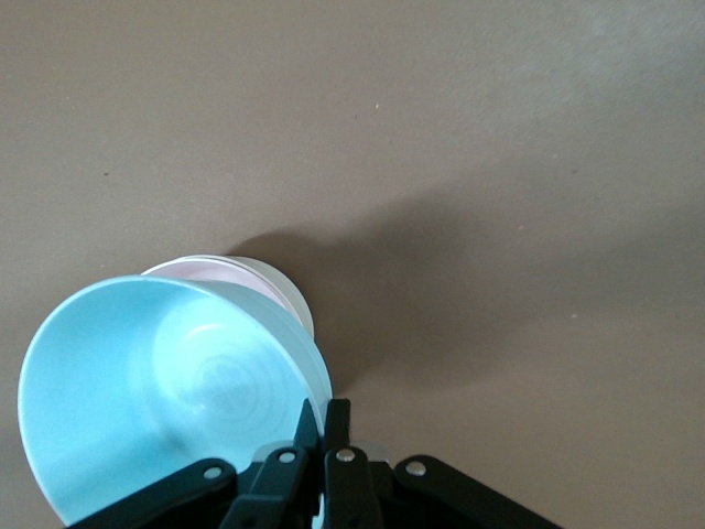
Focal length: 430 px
The camera sees the spot at pixel (307, 24) at a depth of 9.3 inches.
Relative to the camera, the spot at pixel (245, 171) sits at a depth of 10.3 inches.
Between the spot at pixel (509, 127) and the spot at pixel (170, 294), the more distant from the lens is the spot at pixel (509, 127).
From where the picture was taken, the spot at pixel (685, 443) is about 9.7 inches away.
Seen from the camera, the spot at pixel (599, 62) lies at a depth of 8.3 inches.
The 3D distance between the spot at pixel (599, 62) and the spot at pixel (245, 171) comes to 7.9 inches.
A string stretched from the spot at pixel (685, 443) to the spot at pixel (509, 127) would measure 8.2 inches.
